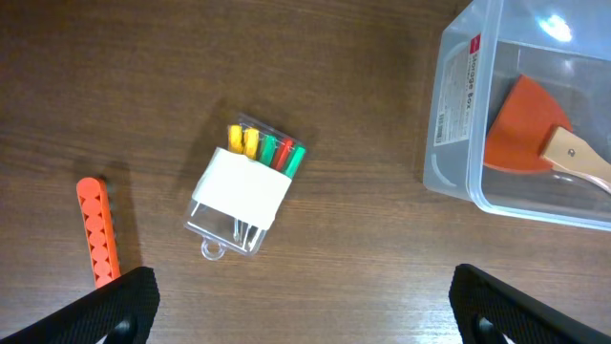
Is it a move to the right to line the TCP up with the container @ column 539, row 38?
Yes
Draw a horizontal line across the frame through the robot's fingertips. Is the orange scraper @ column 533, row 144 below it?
No
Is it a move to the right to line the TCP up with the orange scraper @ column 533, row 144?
Yes
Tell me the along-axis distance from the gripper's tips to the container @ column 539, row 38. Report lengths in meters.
0.259 meters
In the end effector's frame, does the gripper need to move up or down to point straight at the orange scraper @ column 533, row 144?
Down
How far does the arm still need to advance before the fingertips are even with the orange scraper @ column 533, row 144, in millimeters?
218 millimeters
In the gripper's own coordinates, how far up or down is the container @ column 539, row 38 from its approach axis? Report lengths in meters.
Up by 0.058 meters
